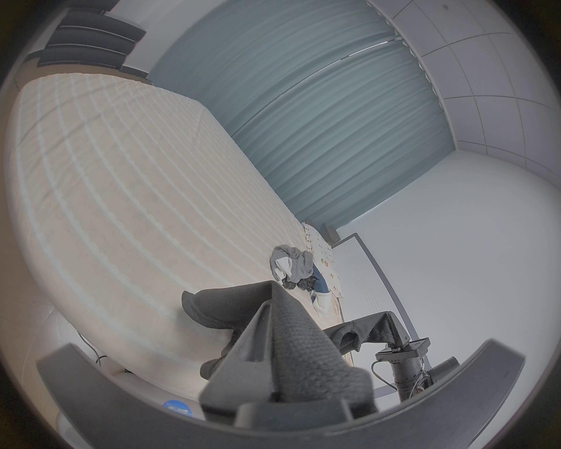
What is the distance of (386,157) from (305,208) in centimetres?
118.2

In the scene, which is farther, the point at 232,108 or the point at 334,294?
the point at 232,108

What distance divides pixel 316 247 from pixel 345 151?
111.5 cm

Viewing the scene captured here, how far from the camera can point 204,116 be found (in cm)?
96.2

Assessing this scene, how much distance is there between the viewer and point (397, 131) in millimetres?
1321

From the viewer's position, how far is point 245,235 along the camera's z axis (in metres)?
0.624

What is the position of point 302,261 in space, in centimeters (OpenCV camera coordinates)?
(10.6, 17.5, 70.0)

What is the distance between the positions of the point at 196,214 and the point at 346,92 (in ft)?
6.009

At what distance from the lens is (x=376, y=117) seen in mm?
1290

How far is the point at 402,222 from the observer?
4.206ft

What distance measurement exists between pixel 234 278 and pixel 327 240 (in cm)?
151.0

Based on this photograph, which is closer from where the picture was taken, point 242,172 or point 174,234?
point 174,234

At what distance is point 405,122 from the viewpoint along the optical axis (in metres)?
1.256

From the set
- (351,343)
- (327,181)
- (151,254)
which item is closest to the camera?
(351,343)

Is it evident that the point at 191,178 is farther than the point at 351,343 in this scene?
Yes

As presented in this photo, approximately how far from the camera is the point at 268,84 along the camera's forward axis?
1221 mm

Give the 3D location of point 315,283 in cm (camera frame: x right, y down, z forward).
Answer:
(20.0, 33.5, 81.1)

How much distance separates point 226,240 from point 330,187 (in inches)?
59.81

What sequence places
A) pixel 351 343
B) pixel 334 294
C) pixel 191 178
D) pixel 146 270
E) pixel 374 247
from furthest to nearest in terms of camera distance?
pixel 374 247 → pixel 334 294 → pixel 191 178 → pixel 146 270 → pixel 351 343

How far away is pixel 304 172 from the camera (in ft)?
5.421

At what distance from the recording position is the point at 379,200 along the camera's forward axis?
1734mm

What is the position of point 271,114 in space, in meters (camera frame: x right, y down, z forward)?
(-0.094, -1.155, 1.379)

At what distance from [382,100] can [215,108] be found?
1853 millimetres
